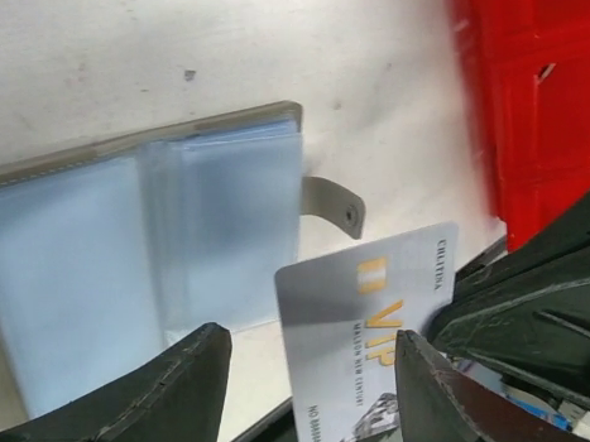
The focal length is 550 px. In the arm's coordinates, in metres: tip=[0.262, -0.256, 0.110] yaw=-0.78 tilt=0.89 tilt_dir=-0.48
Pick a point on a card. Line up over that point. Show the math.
Card: at (369, 291)
Going straight down, the gripper lands at: (289, 325)
Offset right in the image ≈ 0.021 m
Offset up in the image ≈ 0.006 m
Image right, in the arm's axes = (cos(yaw), sin(yaw)) = (cos(-0.78), sin(-0.78)) = (0.711, -0.703)
Image up, in the arm's axes = (-sin(yaw), cos(yaw)) = (0.703, 0.711)
Move = offset right × image right + offset up × image up = 0.021 × (0.711, -0.703) + 0.006 × (0.703, 0.711) = (0.019, -0.010) m
Goal = tip + move = (0.262, -0.256) + (0.019, -0.010) = (0.281, -0.266) m
Length of the move = √(0.019² + (-0.010)²) = 0.021 m
Lined up already (within 0.02 m)? 0.021 ≥ 0.02, so no
